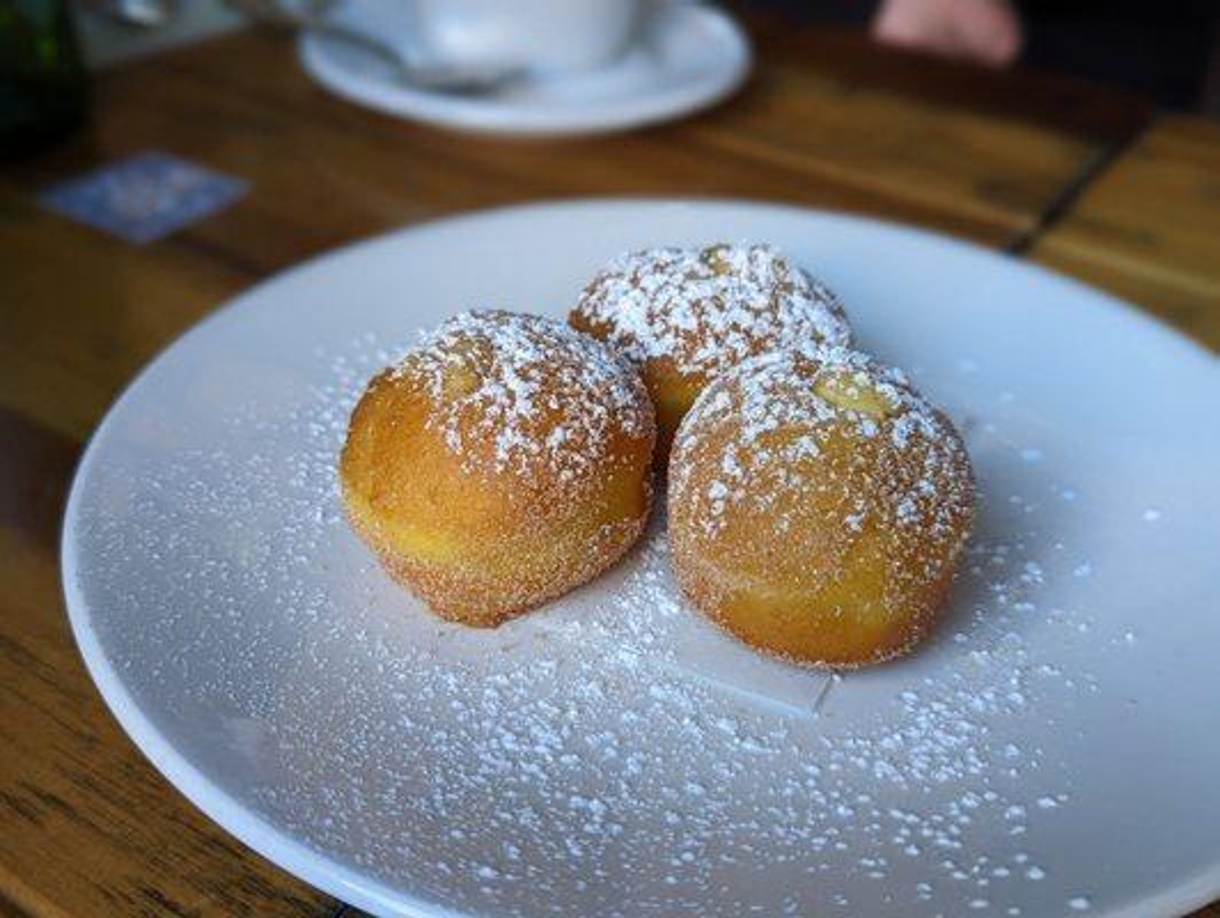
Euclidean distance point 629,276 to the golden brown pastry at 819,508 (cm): 8.9
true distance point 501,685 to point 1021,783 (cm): 9.6
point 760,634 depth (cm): 37.4
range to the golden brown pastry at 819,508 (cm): 36.7
